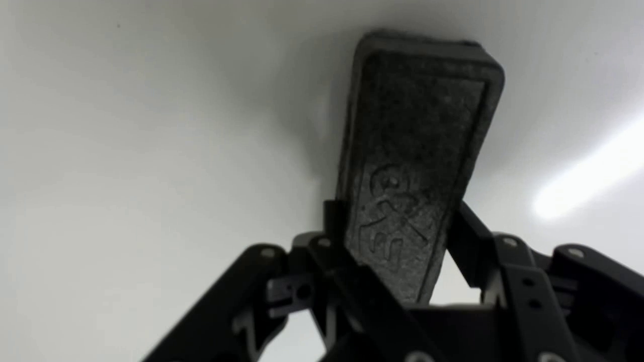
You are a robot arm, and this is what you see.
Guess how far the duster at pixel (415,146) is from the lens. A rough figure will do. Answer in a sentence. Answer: Relative to the camera, the duster at pixel (415,146) sits at a depth of 14 centimetres.
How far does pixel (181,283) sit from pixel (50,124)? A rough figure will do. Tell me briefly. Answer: Straight-line distance, pixel (50,124) to pixel (181,283): 11 centimetres.
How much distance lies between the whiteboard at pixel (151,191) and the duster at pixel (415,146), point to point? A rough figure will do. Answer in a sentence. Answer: The vector from the whiteboard at pixel (151,191) to the duster at pixel (415,146) has a length of 14 centimetres.
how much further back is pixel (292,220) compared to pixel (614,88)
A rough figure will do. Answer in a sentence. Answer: The distance from the camera to pixel (292,220) minus the distance to pixel (614,88) comes out to 4 centimetres.
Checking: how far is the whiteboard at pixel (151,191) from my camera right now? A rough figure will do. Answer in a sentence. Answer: The camera is separated from the whiteboard at pixel (151,191) by 19 centimetres.
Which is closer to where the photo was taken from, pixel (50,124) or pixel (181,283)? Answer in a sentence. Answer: Between pixel (50,124) and pixel (181,283), the one more in the foreground is pixel (50,124).
